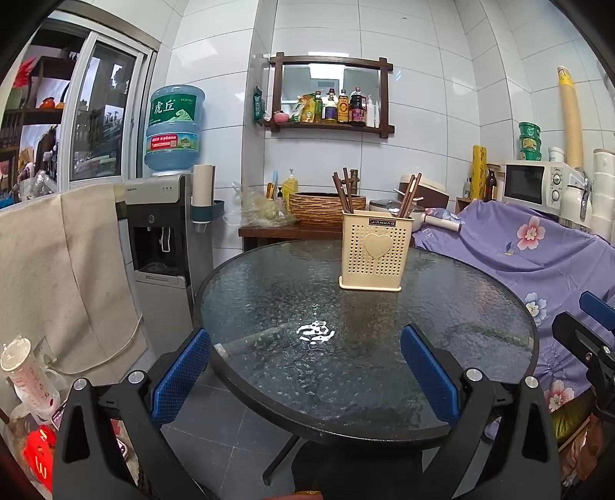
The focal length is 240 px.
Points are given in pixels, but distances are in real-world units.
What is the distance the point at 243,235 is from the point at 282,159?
612 mm

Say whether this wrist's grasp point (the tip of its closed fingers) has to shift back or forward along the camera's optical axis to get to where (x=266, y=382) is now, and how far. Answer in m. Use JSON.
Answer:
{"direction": "forward", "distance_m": 0.111}

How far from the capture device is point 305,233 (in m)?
1.010

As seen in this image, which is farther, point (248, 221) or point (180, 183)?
point (248, 221)

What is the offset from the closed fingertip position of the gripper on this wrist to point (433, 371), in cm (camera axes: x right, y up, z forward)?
(4.9, -0.9, -5.6)

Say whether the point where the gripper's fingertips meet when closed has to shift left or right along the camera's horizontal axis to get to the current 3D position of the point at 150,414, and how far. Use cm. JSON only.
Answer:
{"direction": "left", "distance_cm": 5.1}

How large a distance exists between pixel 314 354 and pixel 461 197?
5.149ft

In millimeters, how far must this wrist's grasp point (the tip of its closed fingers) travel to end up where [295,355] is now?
184

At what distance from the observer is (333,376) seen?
0.253m

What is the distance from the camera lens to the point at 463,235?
34.56 inches

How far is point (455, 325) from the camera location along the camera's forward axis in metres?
0.342

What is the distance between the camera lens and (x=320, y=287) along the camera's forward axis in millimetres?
490

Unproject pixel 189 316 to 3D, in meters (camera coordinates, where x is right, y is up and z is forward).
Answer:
(-0.517, -0.255, 0.924)

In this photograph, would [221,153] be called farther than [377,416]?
Yes

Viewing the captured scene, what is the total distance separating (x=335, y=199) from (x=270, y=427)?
1019 mm

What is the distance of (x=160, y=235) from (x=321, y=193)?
88.2cm

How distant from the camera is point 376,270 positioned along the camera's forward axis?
464 mm

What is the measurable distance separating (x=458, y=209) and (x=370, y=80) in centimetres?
102.4

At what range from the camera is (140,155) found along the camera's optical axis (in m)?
0.856

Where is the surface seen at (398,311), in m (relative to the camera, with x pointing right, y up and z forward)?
(0.164, -0.095, 0.396)

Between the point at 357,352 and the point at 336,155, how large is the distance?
127.7cm

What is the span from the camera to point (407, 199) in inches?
18.47

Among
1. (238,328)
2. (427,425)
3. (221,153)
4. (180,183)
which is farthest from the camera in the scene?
(221,153)

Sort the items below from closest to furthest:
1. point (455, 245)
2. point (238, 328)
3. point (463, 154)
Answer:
1. point (238, 328)
2. point (455, 245)
3. point (463, 154)

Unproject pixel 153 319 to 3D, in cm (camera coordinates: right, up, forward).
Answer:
(-76.0, -30.1, 95.5)

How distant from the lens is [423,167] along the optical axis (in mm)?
1299

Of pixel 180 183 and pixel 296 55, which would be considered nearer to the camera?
pixel 180 183
